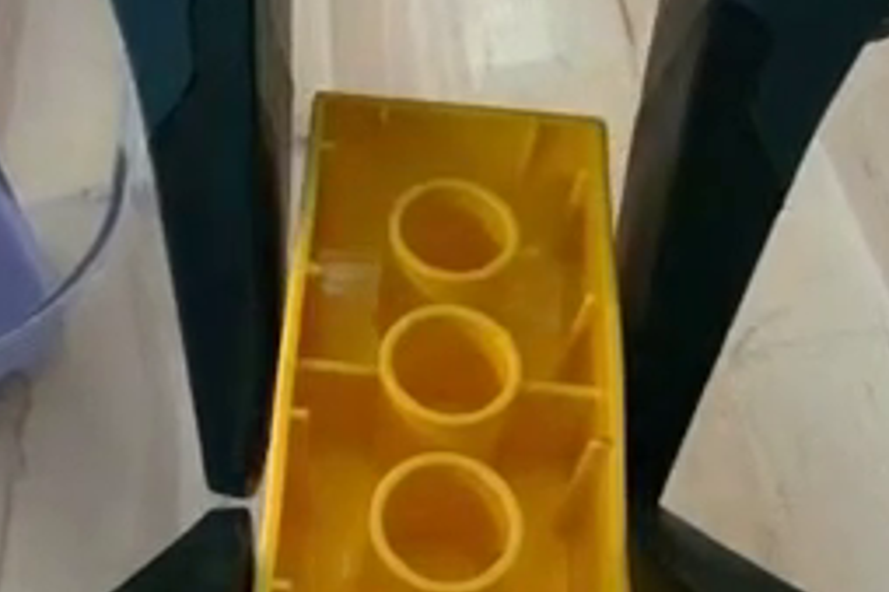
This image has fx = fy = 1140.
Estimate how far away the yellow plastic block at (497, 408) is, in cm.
10.3
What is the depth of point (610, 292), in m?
0.11
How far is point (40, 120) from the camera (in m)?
0.38
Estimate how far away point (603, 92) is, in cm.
33.9
